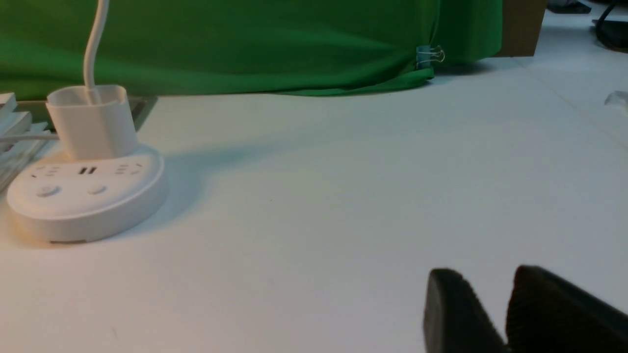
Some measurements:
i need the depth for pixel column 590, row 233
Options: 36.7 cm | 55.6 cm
36.7 cm
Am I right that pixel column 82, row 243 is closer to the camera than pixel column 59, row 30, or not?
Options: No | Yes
Yes
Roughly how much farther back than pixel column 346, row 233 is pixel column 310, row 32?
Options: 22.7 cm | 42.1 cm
22.7 cm
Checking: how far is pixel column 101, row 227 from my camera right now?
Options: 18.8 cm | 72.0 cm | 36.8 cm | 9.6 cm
36.8 cm
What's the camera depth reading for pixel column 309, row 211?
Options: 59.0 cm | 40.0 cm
40.0 cm
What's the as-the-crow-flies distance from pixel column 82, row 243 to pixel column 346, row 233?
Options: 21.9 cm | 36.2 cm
21.9 cm
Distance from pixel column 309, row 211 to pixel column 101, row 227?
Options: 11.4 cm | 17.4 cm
17.4 cm
